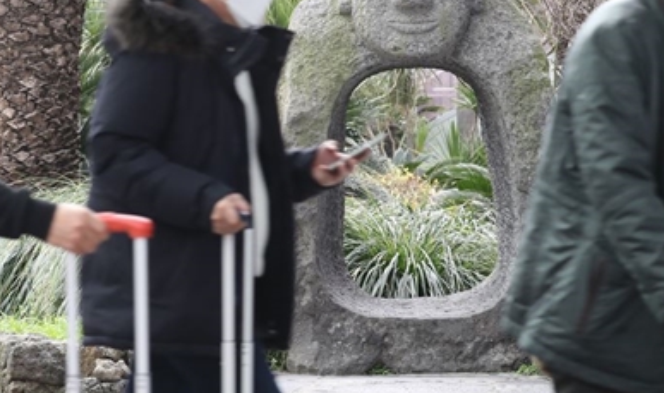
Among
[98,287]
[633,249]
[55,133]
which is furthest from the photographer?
[55,133]

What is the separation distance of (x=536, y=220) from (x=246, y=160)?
0.91 meters

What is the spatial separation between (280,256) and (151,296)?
0.37 m

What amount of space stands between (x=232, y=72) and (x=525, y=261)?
99cm

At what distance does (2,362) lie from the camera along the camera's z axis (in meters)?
9.84

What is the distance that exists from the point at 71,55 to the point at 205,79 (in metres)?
9.21

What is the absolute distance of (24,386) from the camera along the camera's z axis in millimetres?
9787

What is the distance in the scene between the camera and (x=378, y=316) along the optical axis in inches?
442

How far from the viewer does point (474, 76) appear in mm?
11199

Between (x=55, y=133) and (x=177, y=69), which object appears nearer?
(x=177, y=69)

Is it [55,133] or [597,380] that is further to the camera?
[55,133]

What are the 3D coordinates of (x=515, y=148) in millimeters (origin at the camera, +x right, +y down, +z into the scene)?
(1079, -283, 11230)

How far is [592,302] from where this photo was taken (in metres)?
4.06

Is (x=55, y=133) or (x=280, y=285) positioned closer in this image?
(x=280, y=285)

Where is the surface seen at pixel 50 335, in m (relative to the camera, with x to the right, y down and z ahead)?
(-1.56, 0.77, 10.48)

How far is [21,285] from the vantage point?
476 inches

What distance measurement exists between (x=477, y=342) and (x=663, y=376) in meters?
7.26

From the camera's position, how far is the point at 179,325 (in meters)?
4.67

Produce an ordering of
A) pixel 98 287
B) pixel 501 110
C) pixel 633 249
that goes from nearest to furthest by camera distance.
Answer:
1. pixel 633 249
2. pixel 98 287
3. pixel 501 110

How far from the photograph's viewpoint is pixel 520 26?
11235mm

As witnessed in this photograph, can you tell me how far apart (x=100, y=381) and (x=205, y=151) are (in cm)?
515

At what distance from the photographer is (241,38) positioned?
479 cm

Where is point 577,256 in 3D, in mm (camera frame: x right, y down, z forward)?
(525, 128, 4098)
